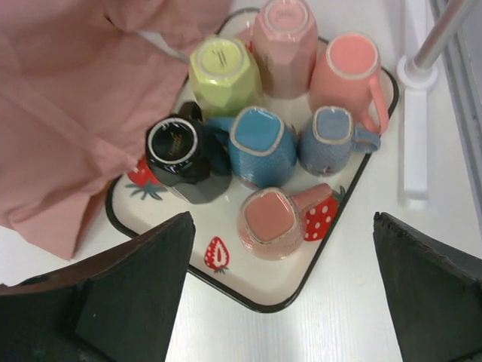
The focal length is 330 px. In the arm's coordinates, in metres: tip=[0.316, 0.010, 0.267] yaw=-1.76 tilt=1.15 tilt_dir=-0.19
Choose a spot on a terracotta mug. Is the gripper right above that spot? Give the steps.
Terracotta mug: at (271, 222)
Going straight down, the gripper lands at: (283, 244)
Error right in the picture ≈ -0.011 m
Error up in the picture ≈ 0.019 m
Picture right, in the arm's axes = (cos(yaw), sin(yaw)) = (cos(-1.76), sin(-1.76)) = (-0.188, -0.982)
Picture up, in the arm's axes = (-sin(yaw), cos(yaw)) = (0.982, -0.188)
Move = error right × picture right + error up × picture up = -0.011 × (-0.188, -0.982) + 0.019 × (0.982, -0.188) = (0.021, 0.007) m
Goal = tip + move = (0.316, 0.010) + (0.021, 0.007) = (0.337, 0.017) m
Length of the move = √(0.021² + 0.007²) = 0.022 m
Lined up (within 0.02 m)? 0.022 ≥ 0.02, so no
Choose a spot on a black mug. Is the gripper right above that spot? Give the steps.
Black mug: at (178, 151)
Going straight down, the gripper lands at: (283, 244)
Error right in the picture ≈ -0.100 m
Error up in the picture ≈ 0.086 m
Picture right, in the arm's axes = (cos(yaw), sin(yaw)) = (cos(-1.76), sin(-1.76)) = (-0.188, -0.982)
Picture up, in the arm's axes = (-sin(yaw), cos(yaw)) = (0.982, -0.188)
Move = error right × picture right + error up × picture up = -0.100 × (-0.188, -0.982) + 0.086 × (0.982, -0.188) = (0.103, 0.082) m
Goal = tip + move = (0.316, 0.010) + (0.103, 0.082) = (0.419, 0.092) m
Length of the move = √(0.103² + 0.082²) = 0.132 m
Lined up (within 0.02 m)? 0.132 ≥ 0.02, so no
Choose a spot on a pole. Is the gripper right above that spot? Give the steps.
Pole: at (436, 34)
Going straight down, the gripper lands at: (283, 244)
Error right in the picture ≈ 0.165 m
Error up in the picture ≈ 0.220 m
Picture right, in the arm's axes = (cos(yaw), sin(yaw)) = (cos(-1.76), sin(-1.76)) = (-0.188, -0.982)
Picture up, in the arm's axes = (-sin(yaw), cos(yaw)) = (0.982, -0.188)
Move = error right × picture right + error up × picture up = 0.165 × (-0.188, -0.982) + 0.220 × (0.982, -0.188) = (0.185, -0.203) m
Goal = tip + move = (0.316, 0.010) + (0.185, -0.203) = (0.501, -0.193) m
Length of the move = √(0.185² + (-0.203)²) = 0.275 m
Lined up (within 0.02 m)? 0.275 ≥ 0.02, so no
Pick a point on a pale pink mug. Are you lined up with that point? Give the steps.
Pale pink mug: at (287, 34)
Going straight down, the gripper lands at: (283, 244)
Error right in the picture ≈ 0.004 m
Error up in the picture ≈ 0.218 m
Picture right, in the arm's axes = (cos(yaw), sin(yaw)) = (cos(-1.76), sin(-1.76)) = (-0.188, -0.982)
Picture up, in the arm's axes = (-sin(yaw), cos(yaw)) = (0.982, -0.188)
Move = error right × picture right + error up × picture up = 0.004 × (-0.188, -0.982) + 0.218 × (0.982, -0.188) = (0.213, -0.045) m
Goal = tip + move = (0.316, 0.010) + (0.213, -0.045) = (0.529, -0.035) m
Length of the move = √(0.213² + (-0.045)²) = 0.218 m
Lined up (within 0.02 m)? 0.218 ≥ 0.02, so no
